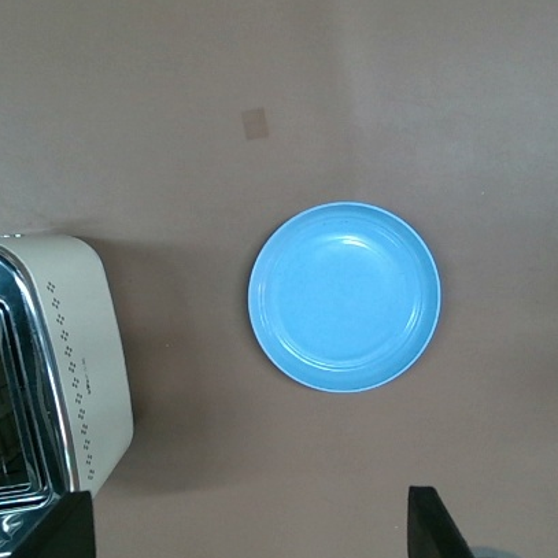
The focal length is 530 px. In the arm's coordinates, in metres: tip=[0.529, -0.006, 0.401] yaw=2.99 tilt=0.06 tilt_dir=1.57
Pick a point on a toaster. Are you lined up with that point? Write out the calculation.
Toaster: pixel (11, 310)
Where the gripper would land: (275, 302)
Error right in the picture ≈ -0.189 m
Error up in the picture ≈ 0.024 m
Picture right, in the arm's axes = (cos(yaw), sin(yaw)) = (cos(2.99), sin(2.99)) = (-0.989, 0.151)
Picture up, in the arm's axes = (-sin(yaw), cos(yaw)) = (-0.151, -0.989)
Move = error right × picture right + error up × picture up = -0.189 × (-0.989, 0.151) + 0.024 × (-0.151, -0.989) = (0.183, -0.052) m
Goal = tip + move = (0.529, -0.006) + (0.183, -0.052) = (0.712, -0.058) m
Distance to move = √(0.183² + (-0.052)²) = 0.190 m
Lined up (within 0.02 m)? 0.190 ≥ 0.02, so no
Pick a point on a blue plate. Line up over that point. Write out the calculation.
Blue plate: pixel (343, 292)
Where the gripper would land: (275, 302)
Error right in the picture ≈ 0.073 m
Error up in the picture ≈ 0.008 m
Picture right, in the arm's axes = (cos(yaw), sin(yaw)) = (cos(2.99), sin(2.99)) = (-0.989, 0.151)
Picture up, in the arm's axes = (-sin(yaw), cos(yaw)) = (-0.151, -0.989)
Move = error right × picture right + error up × picture up = 0.073 × (-0.989, 0.151) + 0.008 × (-0.151, -0.989) = (-0.073, 0.003) m
Goal = tip + move = (0.529, -0.006) + (-0.073, 0.003) = (0.456, -0.003) m
Distance to move = √((-0.073)² + 0.003²) = 0.073 m
Already lined up (within 0.02 m)? 0.073 ≥ 0.02, so no
